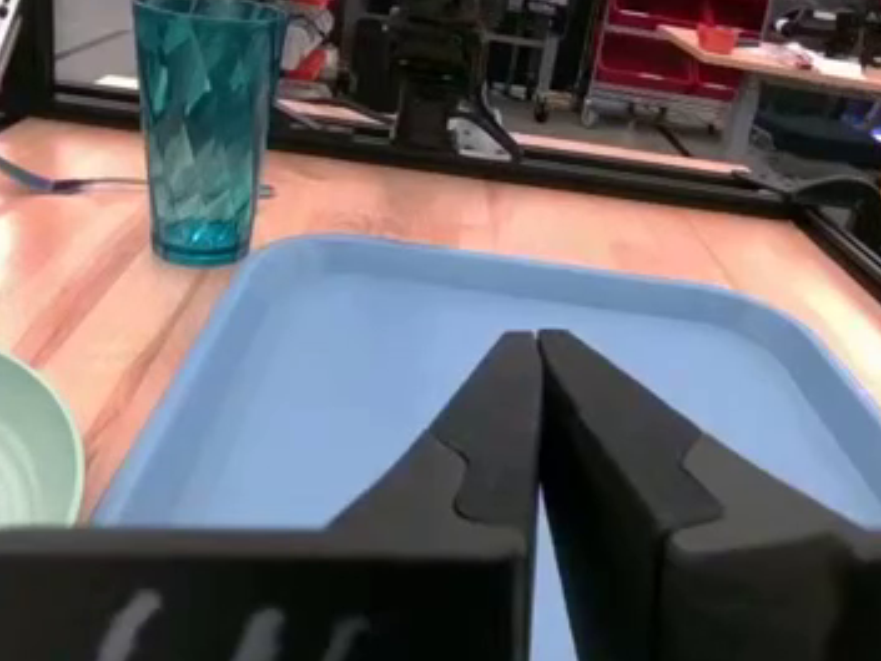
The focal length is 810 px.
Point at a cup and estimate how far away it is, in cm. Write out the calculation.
Position in the image: (208, 36)
Opposite edges: (143, 120), (266, 140)
Size in pixels = sqrt((266 - 143)^2 + (140 - 120)^2) = 125 px
True size: about 7.1 cm
Depth = focal length * true size / size in pixels = 810 * 7.1 / 125 = 46.0 cm
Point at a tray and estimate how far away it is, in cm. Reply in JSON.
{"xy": [358, 320], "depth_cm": 46.2}
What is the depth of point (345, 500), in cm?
32.5
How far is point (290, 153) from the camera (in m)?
0.731
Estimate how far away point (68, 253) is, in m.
0.490
